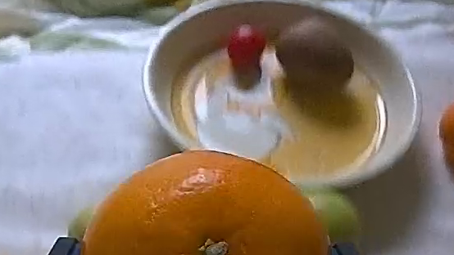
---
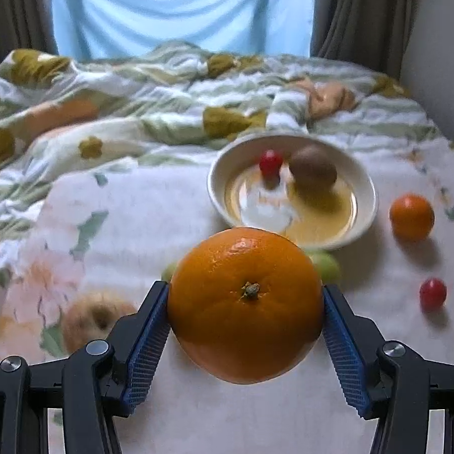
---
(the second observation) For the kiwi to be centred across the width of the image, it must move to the left.
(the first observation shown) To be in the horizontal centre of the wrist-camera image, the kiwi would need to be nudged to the left.
